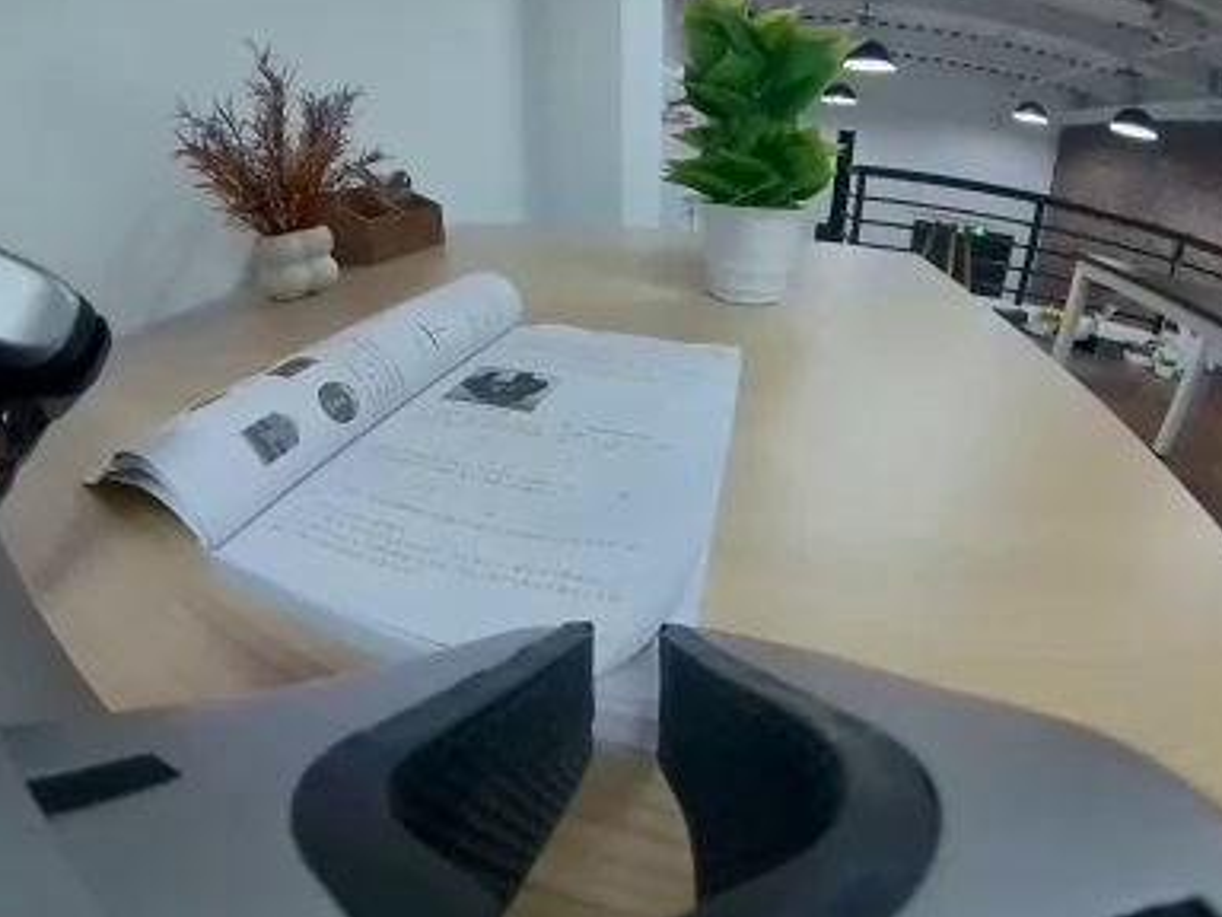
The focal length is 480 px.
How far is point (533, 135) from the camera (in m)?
1.341
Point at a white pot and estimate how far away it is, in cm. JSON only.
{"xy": [749, 246], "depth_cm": 43.1}
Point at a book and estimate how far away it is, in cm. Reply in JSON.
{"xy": [447, 472], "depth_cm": 19.8}
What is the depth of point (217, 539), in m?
0.144
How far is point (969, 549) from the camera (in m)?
0.174
